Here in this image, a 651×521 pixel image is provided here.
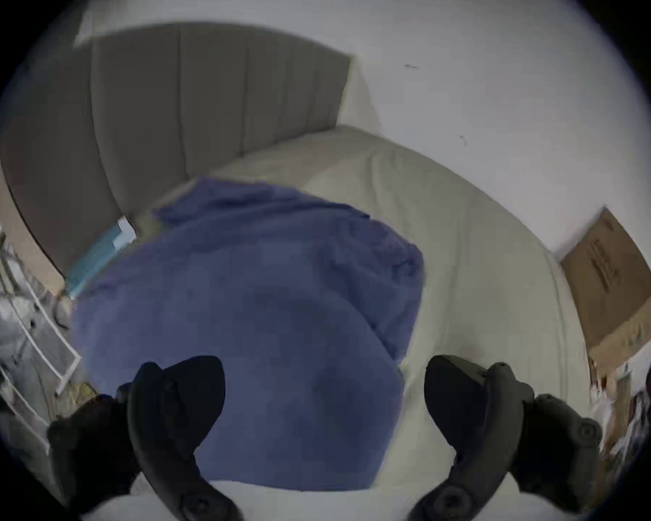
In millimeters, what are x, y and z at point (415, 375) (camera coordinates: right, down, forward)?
(98, 124, 186)

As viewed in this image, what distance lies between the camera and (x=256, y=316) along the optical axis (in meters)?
0.187

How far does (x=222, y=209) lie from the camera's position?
265 millimetres

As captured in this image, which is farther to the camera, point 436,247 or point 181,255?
point 436,247

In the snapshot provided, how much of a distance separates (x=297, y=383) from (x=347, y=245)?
0.568ft

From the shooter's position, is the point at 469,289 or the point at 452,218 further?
the point at 452,218

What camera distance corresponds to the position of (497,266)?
0.356m

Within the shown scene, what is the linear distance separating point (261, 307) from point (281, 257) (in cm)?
6.5

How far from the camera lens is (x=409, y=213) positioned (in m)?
0.371

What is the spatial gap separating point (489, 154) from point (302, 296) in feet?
3.366

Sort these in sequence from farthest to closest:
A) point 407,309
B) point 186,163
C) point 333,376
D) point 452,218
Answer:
point 452,218, point 186,163, point 407,309, point 333,376

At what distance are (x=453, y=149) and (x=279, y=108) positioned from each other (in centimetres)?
76.3

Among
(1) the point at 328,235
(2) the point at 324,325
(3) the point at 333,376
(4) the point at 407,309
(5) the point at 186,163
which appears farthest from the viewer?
(5) the point at 186,163

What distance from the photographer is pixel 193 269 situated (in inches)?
7.97

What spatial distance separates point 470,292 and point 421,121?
2.721 ft

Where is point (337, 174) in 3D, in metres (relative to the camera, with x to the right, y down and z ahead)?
(0.024, -0.177, 0.398)

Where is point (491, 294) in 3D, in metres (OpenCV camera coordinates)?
(0.311, 0.061, 0.296)

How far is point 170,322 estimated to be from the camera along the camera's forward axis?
16.0 centimetres

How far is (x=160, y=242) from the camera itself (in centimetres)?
20.6

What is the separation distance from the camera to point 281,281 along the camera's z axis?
8.58 inches

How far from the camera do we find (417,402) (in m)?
0.167

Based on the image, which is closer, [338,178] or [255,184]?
[255,184]

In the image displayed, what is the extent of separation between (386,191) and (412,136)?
2.111 feet
